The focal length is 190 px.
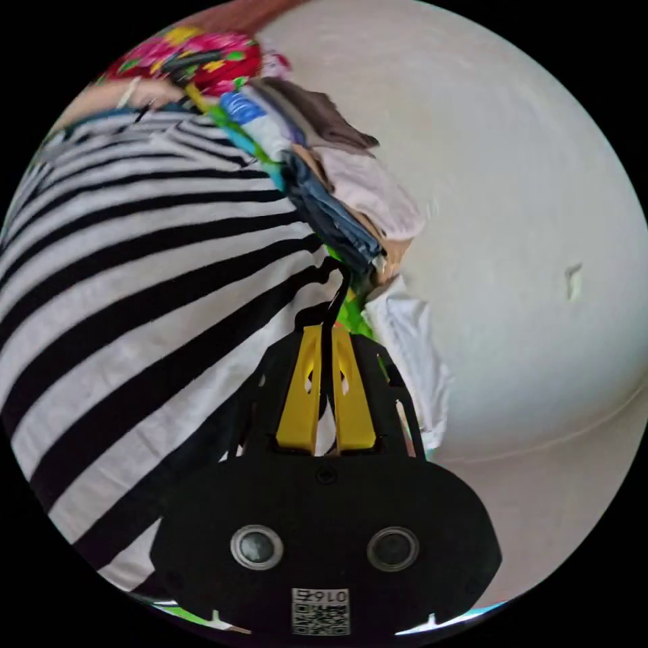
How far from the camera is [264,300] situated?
9.22 inches

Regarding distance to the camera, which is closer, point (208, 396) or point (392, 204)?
point (208, 396)

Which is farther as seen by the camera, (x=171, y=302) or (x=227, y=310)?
(x=227, y=310)

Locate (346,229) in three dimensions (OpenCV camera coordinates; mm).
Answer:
(48, -245, 423)

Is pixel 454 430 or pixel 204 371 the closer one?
pixel 204 371

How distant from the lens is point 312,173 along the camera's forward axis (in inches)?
13.48

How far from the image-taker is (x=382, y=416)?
0.219 ft

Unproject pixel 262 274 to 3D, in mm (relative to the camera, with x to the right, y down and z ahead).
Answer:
(-87, -78, 247)

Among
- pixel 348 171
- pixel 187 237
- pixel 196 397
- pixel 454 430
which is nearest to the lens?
pixel 196 397

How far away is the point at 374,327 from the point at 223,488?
422 mm

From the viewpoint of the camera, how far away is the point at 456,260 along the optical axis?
64.3cm

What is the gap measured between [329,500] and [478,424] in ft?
4.92

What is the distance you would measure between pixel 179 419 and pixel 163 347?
69 millimetres

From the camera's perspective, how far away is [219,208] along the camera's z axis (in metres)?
0.23

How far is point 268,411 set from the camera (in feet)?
0.22

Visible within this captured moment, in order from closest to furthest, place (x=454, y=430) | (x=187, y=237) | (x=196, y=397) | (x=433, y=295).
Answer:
(x=196, y=397) → (x=187, y=237) → (x=433, y=295) → (x=454, y=430)

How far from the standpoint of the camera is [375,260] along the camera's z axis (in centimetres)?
43.7

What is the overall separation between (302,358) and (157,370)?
5.93 inches

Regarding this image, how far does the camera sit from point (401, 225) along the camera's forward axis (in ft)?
1.26

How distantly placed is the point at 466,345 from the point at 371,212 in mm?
798

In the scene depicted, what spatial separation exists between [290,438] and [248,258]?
0.25 meters

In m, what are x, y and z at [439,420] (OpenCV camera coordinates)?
(0.319, 0.250, 0.448)

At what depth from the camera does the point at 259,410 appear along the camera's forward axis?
68mm
